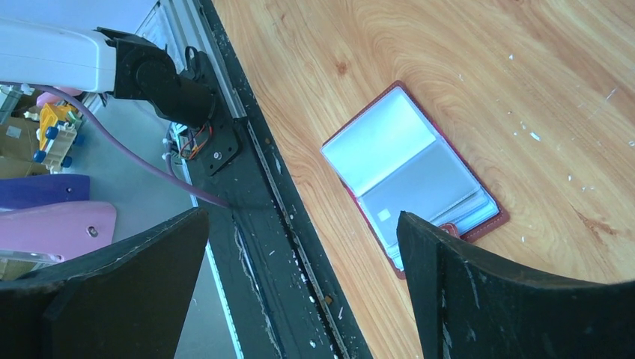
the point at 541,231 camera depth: 234 millimetres
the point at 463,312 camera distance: 82 millimetres
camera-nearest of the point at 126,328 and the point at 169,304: the point at 126,328
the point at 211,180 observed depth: 442 millimetres
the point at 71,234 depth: 526 millimetres
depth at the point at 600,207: 217 millimetres
